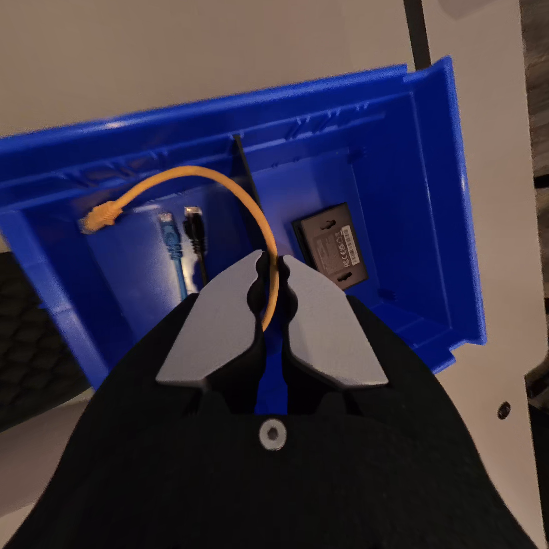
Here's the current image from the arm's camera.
Which object has the greater depth, the spot at pixel 395,71 or the spot at pixel 357,227? Answer in a sentence.
Ranking the spot at pixel 395,71 and the spot at pixel 357,227 by depth, the farther comes out as the spot at pixel 357,227.
Distance from the spot at pixel 395,71 to the spot at pixel 357,227? Answer in a sentence.
In the real scene, the spot at pixel 357,227 and the spot at pixel 395,71 are separated by 140 mm, point to point.
how far away is the spot at pixel 468,101 from the spot at pixel 438,247
Answer in a sentence.
The spot at pixel 468,101 lies at a distance from the spot at pixel 438,247 of about 231 mm.
